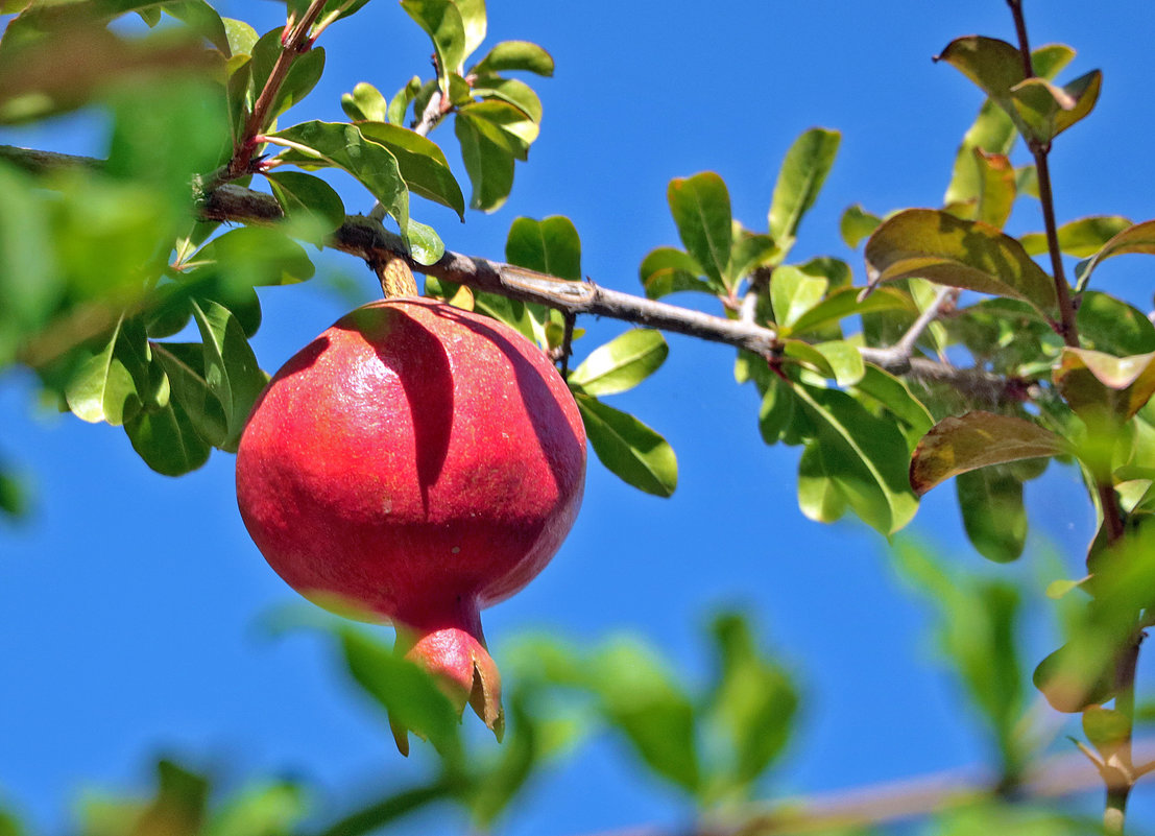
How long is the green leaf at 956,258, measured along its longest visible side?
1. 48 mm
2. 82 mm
1
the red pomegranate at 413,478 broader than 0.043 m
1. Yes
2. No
1
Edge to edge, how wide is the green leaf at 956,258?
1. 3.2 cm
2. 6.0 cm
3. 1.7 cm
3
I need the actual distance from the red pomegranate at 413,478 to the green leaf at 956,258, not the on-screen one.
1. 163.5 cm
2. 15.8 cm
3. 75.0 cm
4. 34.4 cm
2
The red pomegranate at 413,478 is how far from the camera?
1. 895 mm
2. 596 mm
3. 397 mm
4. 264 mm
3
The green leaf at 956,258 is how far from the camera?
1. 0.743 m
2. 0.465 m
2
